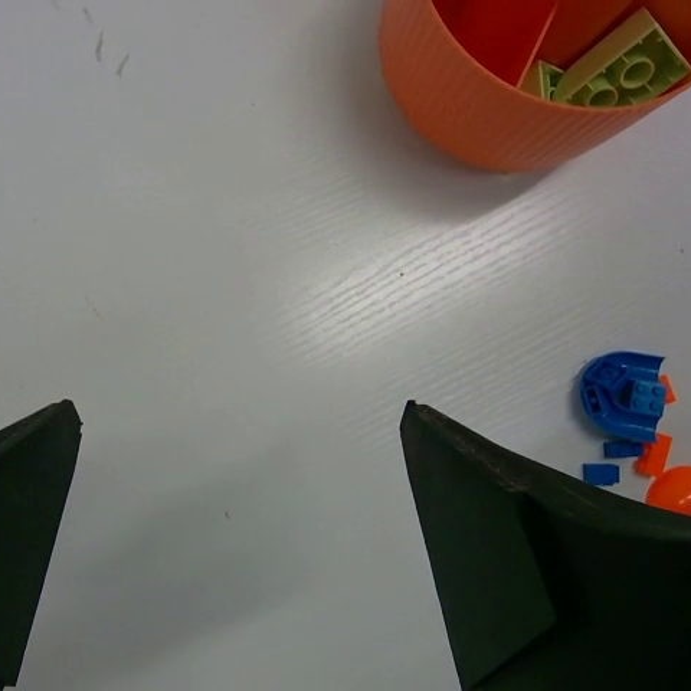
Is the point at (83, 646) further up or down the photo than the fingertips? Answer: The point at (83, 646) is further down in the photo.
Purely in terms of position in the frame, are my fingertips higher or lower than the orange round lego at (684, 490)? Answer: The fingertips are higher in the frame.
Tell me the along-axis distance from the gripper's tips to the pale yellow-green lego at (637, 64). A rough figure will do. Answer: I'd say 177 mm.
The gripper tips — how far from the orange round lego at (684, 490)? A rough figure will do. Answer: I estimate 292 mm.
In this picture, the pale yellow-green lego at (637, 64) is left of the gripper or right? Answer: Looks like right.
